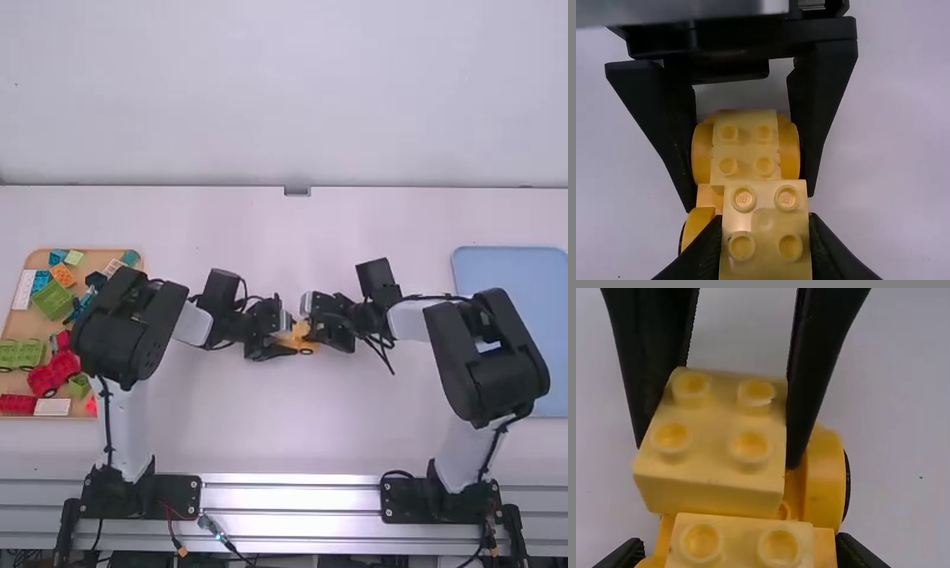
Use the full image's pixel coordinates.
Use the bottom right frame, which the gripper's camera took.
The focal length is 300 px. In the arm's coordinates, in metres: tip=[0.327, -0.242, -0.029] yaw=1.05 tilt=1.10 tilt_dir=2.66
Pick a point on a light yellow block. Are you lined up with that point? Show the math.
Light yellow block: pixel (737, 567)
Going straight down, the gripper lands at: (737, 552)
Error right in the picture: about 0.003 m
Error up in the picture: about -0.012 m
Picture right, in the arm's axes = (cos(yaw), sin(yaw)) = (cos(1.05), sin(1.05)) = (0.498, 0.867)
Picture up, in the arm's axes = (-sin(yaw), cos(yaw)) = (-0.867, 0.498)
Move = error right * picture right + error up * picture up = 0.003 * (0.498, 0.867) + (-0.012) * (-0.867, 0.498) = (0.012, -0.003) m
Goal = tip + move = (0.327, -0.242) + (0.012, -0.003) = (0.339, -0.245) m
Distance to move = sqrt(0.012^2 + (-0.003)^2) = 0.012 m
Lined up (within 0.02 m)? 0.012 < 0.02, so yes
